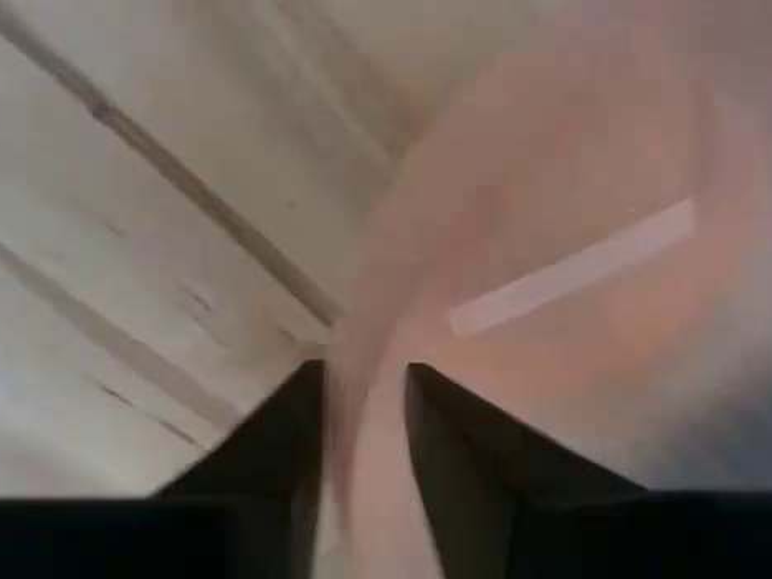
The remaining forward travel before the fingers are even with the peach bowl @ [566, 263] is 5.4 cm.
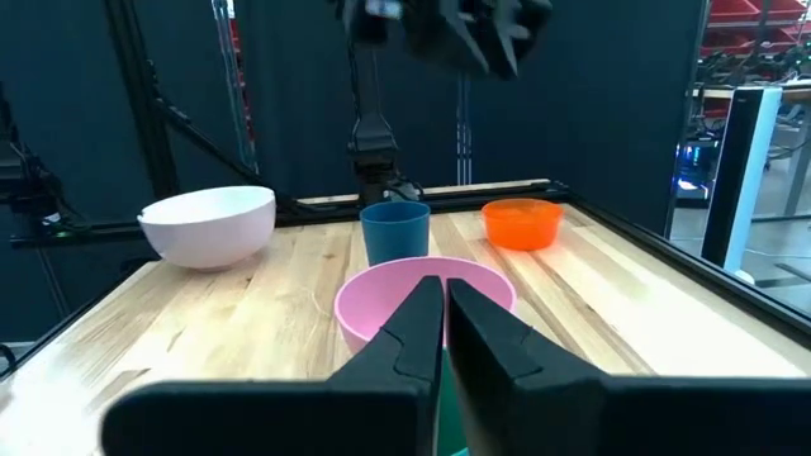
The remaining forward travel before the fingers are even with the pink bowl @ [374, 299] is 22.7 cm.
